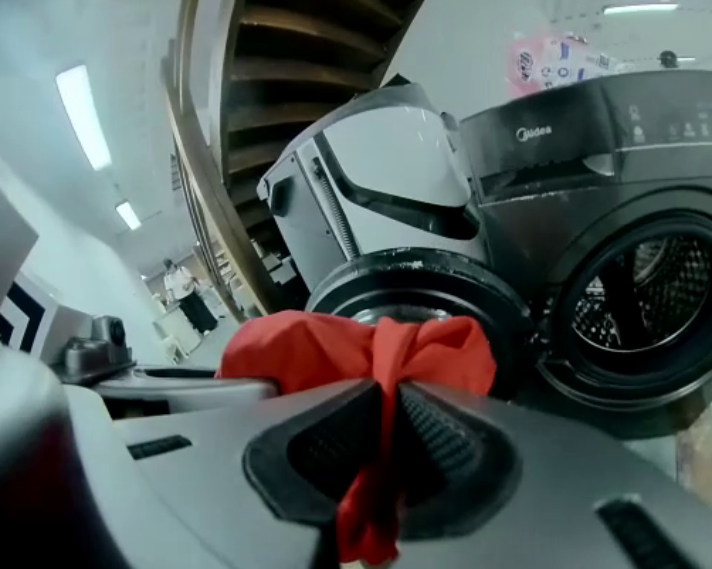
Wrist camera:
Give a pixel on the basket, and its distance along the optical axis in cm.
not in frame
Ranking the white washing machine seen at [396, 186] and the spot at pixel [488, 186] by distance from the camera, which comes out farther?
the white washing machine seen at [396, 186]
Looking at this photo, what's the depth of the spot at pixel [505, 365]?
30.4 cm
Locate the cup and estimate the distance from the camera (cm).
not found
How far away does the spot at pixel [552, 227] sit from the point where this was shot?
21.8 cm
